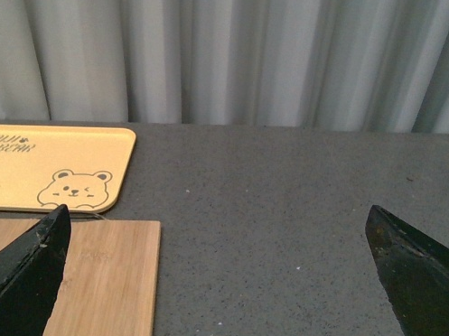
Prompt: What is the vertical displacement of the board at pixel (100, 275) from the gripper axis in the gripper's own frame?
Response: 10.4 inches down.

Prompt: How far in front of the end effector tip, along its axis, is the board at pixel (100, 275)?
Response: Roughly 7.4 inches.

Prompt: which way to nudge the arm for the board at pixel (100, 275), left or right
Response: Left.

